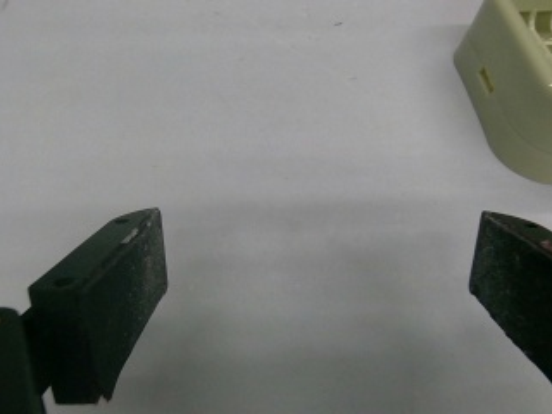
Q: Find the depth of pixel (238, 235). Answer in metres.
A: 0.13 metres.
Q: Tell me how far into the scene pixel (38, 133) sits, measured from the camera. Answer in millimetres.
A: 150 millimetres.
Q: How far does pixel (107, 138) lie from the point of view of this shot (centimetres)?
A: 15 centimetres.
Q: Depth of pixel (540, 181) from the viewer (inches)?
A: 5 inches.
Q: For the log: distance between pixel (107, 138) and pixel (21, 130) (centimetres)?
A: 4 centimetres.
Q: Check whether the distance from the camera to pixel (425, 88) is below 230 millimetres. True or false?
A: True.
